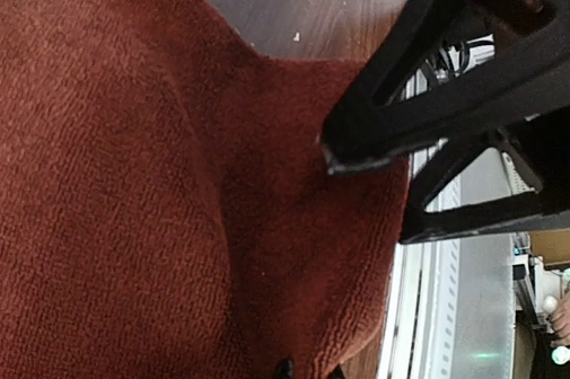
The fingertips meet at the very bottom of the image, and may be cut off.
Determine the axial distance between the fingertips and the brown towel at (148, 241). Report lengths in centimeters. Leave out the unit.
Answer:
1.2
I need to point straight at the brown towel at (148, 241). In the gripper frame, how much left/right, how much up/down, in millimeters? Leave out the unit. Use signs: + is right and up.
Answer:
(-41, 35)
